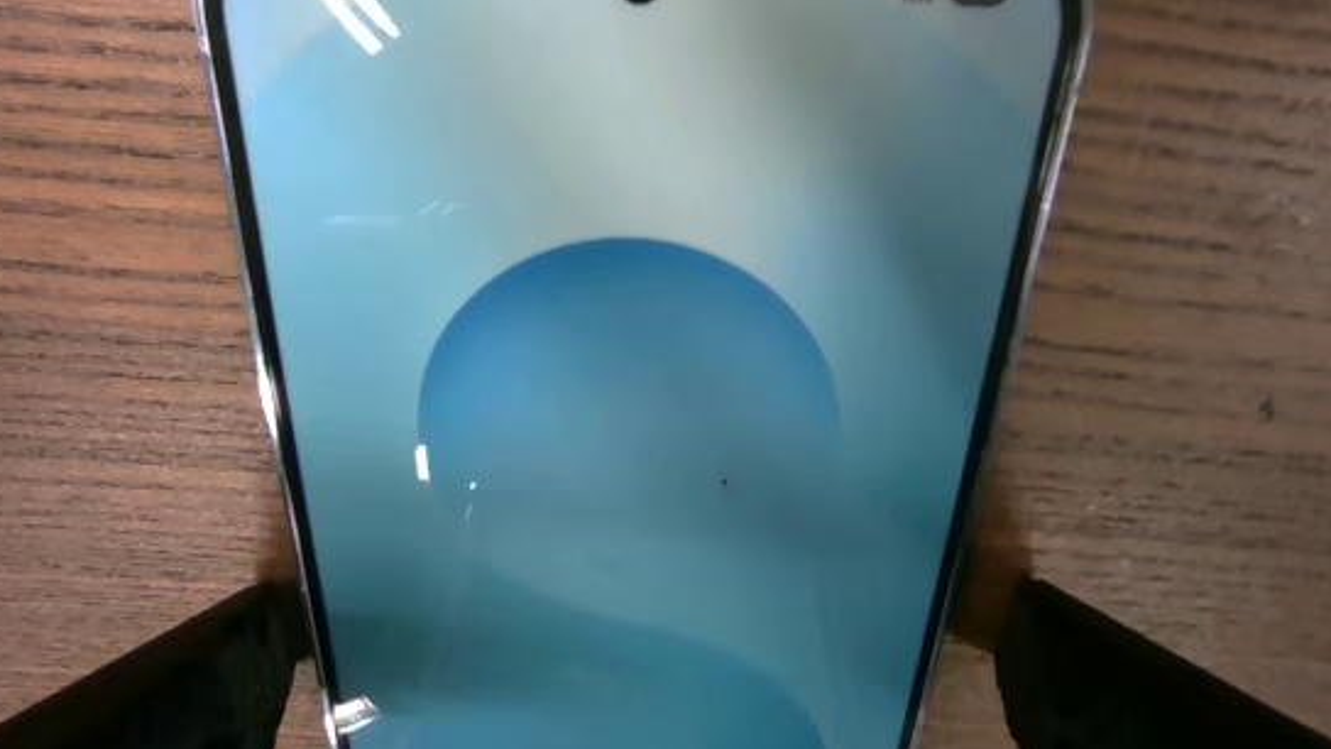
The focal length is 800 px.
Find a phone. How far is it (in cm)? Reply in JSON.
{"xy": [644, 145], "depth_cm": 7.1}
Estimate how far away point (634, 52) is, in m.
0.068
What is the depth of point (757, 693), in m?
0.097
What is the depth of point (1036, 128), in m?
0.072
